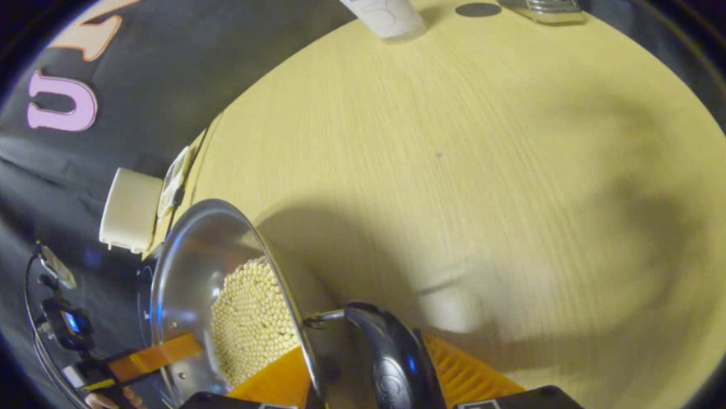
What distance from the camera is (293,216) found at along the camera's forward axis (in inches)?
8.93

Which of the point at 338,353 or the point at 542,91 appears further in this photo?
the point at 542,91

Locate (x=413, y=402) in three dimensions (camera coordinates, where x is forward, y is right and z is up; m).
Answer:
(0.063, 0.017, -0.074)

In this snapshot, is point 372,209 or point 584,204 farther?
point 372,209

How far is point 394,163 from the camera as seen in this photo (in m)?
0.185

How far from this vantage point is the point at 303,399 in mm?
67

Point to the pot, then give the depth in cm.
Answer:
[205, 274], 23.9 cm

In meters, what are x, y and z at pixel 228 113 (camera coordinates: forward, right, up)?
(0.450, -0.265, 0.211)

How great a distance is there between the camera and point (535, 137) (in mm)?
133

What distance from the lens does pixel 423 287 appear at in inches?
5.64

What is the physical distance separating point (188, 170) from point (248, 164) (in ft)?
0.951

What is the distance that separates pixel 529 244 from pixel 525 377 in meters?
0.084

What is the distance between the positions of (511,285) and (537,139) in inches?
3.96

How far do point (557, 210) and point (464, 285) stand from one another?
7.1 centimetres

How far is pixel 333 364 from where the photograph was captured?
0.318ft

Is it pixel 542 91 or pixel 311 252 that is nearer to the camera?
pixel 542 91

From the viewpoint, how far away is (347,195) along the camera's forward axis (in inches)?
7.85

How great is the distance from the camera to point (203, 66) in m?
0.352
